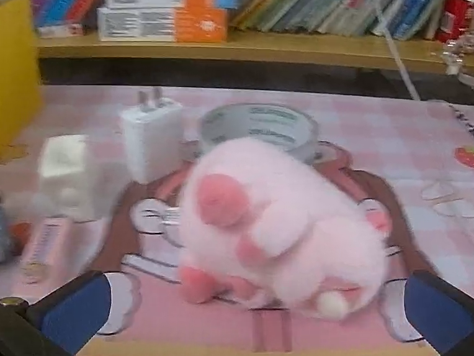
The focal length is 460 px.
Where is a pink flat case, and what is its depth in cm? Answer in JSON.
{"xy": [44, 247], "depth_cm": 24.4}
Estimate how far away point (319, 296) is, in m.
0.210
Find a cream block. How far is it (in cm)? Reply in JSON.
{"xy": [66, 173], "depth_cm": 27.1}
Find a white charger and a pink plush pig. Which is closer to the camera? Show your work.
White charger: at (150, 135), depth ≈ 31.8 cm
Pink plush pig: at (277, 228), depth ≈ 20.0 cm
Compare the depths: 20.0 < 31.8
Closer to the camera: pink plush pig
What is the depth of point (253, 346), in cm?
21.4
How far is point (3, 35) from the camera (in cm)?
35.2
